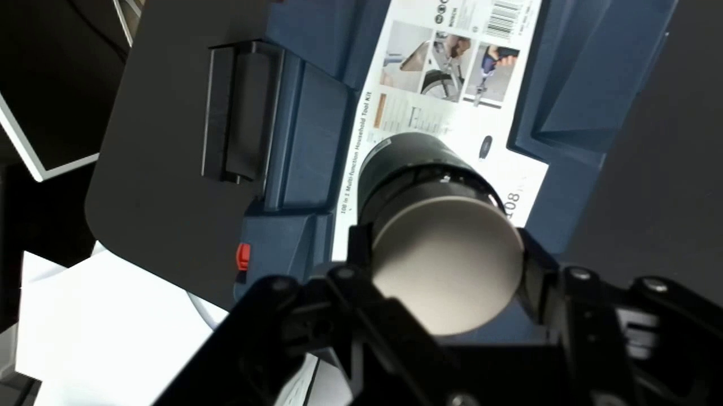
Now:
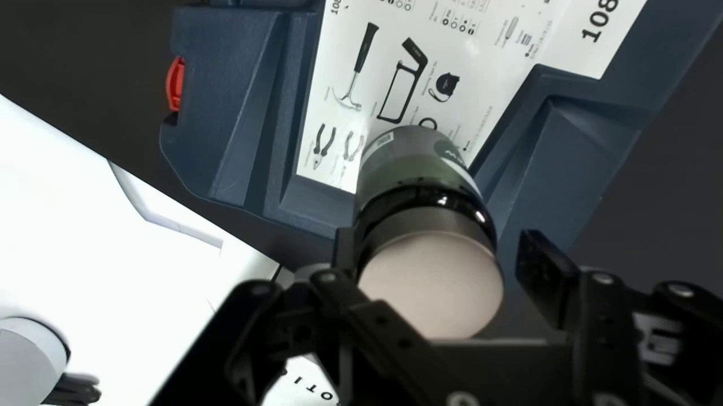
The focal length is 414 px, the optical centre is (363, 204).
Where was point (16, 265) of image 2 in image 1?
[114, 372]
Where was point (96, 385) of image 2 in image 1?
out of view
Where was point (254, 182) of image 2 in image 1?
hidden
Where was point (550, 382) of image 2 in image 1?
on the gripper
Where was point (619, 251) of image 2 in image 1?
hidden
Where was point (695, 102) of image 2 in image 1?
[611, 220]
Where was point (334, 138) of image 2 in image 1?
hidden
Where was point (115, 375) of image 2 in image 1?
out of view
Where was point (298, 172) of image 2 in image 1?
hidden
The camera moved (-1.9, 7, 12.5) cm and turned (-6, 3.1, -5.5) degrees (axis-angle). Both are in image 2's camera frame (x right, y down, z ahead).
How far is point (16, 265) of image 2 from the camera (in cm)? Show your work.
In image 1: (114, 372)
Lens distortion: small
Corrected for the turn = (114, 372) rotated by (6, -3.1, 5.5) degrees = (78, 303)
Shift in x = 78 - 16 = 62 px
Pixels from centre = 78 - 363 = -285 px
Depth = (focal length * move right - pixels from centre * move ahead) / shift = (414 * (-1.9) - (-285) * 12.5) / 62 = (-786.6 - (-3562.5)) / 62 = 2775.9 / 62 = 44.8 cm
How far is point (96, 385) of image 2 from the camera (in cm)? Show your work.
In image 1: out of view, so can't triangulate
Depth ≈ 52.1 cm
